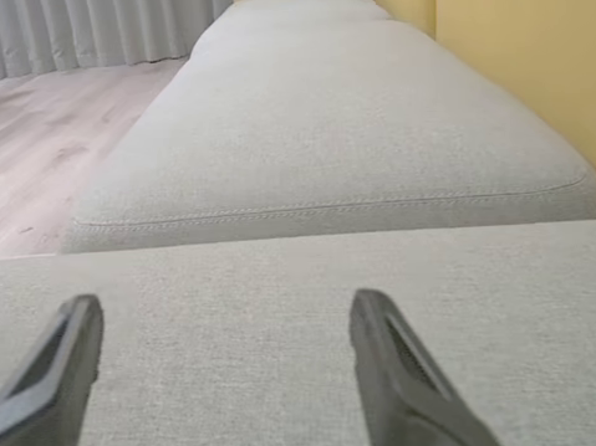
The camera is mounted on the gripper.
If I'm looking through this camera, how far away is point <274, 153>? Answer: The range from the camera to point <274, 153> is 26.0 inches.
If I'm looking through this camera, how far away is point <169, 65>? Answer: The range from the camera to point <169, 65> is 142.0 inches.
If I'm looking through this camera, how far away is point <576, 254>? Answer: The range from the camera to point <576, 254> is 15.4 inches.
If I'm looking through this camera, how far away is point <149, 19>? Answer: The range from the camera to point <149, 19> is 145.3 inches.
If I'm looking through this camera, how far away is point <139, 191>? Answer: The range from the camera to point <139, 191> is 24.7 inches.
